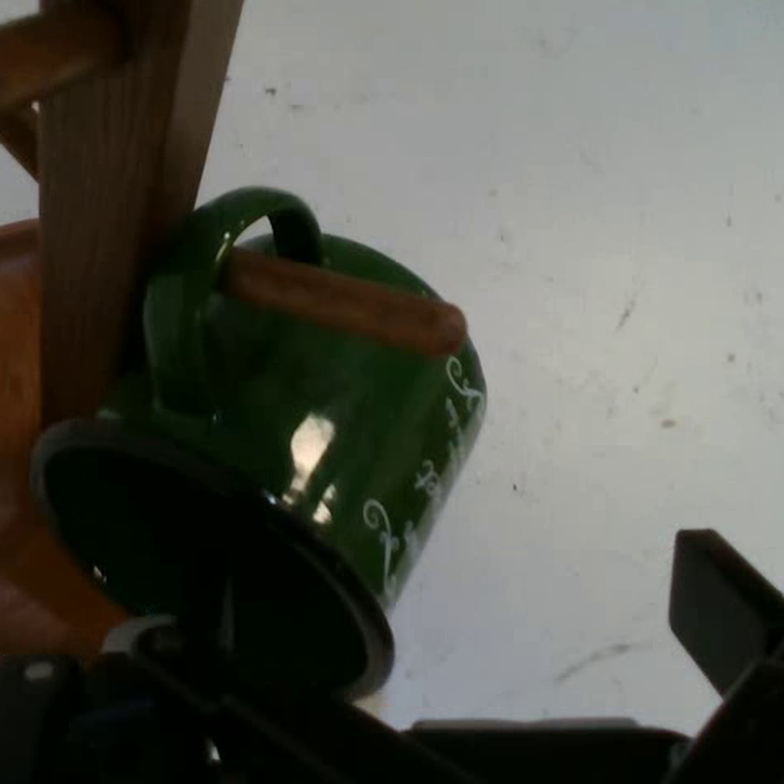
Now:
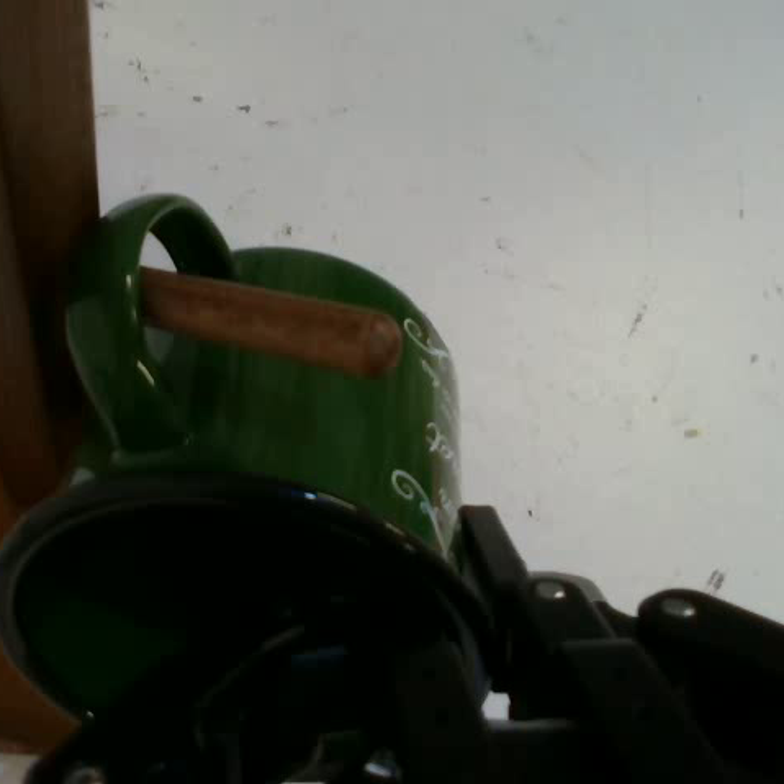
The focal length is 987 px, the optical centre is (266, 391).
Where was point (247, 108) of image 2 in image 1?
[274, 91]
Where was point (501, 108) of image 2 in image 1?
[513, 108]
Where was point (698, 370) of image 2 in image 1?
[677, 366]
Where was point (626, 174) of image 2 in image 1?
[624, 178]
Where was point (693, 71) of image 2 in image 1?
[694, 84]
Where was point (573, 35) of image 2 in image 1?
[585, 42]
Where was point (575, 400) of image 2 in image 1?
[563, 386]
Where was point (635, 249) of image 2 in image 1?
[628, 249]
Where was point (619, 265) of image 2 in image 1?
[612, 264]
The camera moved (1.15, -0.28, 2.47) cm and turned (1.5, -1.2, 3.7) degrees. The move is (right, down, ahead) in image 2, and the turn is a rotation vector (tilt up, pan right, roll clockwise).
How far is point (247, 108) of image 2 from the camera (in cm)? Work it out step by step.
Same point in image 1: (274, 91)
Lens distortion: small
Corrected for the turn = (274, 91) rotated by (-1.5, 1.2, -3.7) degrees = (276, 118)
Shift in x = 276 - 247 = 29 px
Pixels from centre = 276 - 266 = 10 px
Depth = (focal length · move right - pixels from centre · move ahead) / shift = (987 · 1.15 - 10 · 2.47) / 29 = (1135.05 - 24.7) / 29 = 1110.35 / 29 = 38.3 cm
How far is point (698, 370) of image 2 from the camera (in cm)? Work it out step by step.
Same point in image 1: (677, 366)
Lens distortion: small
Corrected for the turn = (677, 366) rotated by (-1.5, 1.2, -3.7) degrees = (700, 364)
Shift in y = 364 - 370 = -6 px, too small to triangulate
Depth ≈ 35.7 cm
